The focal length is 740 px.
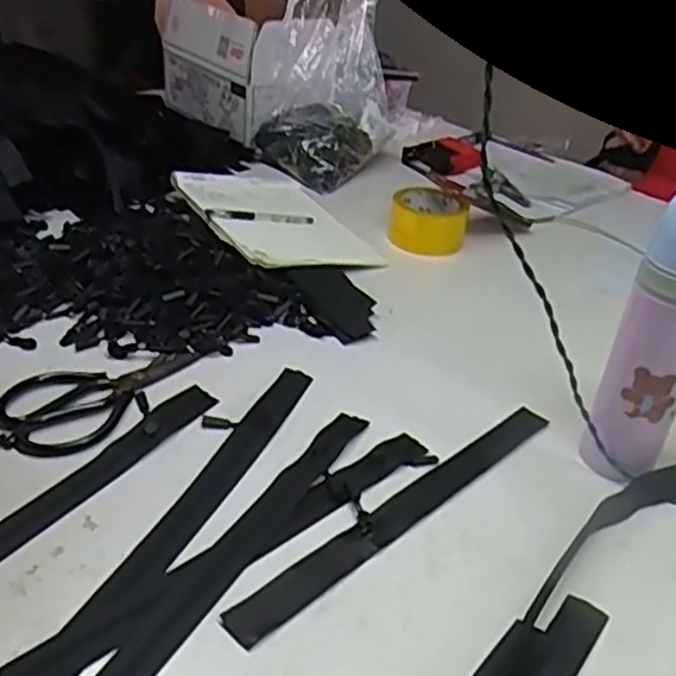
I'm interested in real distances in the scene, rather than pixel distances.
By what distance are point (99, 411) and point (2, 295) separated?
0.676 feet

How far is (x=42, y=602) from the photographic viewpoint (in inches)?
19.27

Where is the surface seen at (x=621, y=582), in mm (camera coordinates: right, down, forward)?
(207, 178, 538)

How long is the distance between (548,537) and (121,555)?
12.21 inches

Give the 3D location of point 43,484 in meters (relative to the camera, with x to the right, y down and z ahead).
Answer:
(-0.224, 0.111, 0.570)

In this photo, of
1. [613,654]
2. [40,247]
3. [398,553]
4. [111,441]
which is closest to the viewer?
[613,654]

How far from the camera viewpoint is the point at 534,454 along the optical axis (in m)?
0.644

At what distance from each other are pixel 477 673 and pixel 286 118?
2.933 ft

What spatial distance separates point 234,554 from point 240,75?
86.4 centimetres

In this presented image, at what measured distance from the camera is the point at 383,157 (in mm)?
1220

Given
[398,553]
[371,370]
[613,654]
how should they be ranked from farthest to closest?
[371,370] > [398,553] > [613,654]

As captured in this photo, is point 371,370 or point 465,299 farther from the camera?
point 465,299

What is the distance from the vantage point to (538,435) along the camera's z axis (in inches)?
26.37

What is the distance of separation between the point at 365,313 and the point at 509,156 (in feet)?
2.105

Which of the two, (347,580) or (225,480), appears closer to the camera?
(347,580)

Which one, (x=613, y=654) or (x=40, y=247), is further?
(x=40, y=247)

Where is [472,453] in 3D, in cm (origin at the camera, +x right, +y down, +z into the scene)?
(11.6, 10.0, 64.1)

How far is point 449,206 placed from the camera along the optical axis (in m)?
0.996

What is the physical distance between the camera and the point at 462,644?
48.4 centimetres

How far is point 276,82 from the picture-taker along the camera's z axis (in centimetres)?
114.3

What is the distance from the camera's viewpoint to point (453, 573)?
20.92 inches

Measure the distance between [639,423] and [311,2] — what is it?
87.0cm

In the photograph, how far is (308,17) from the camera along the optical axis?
1.168 meters
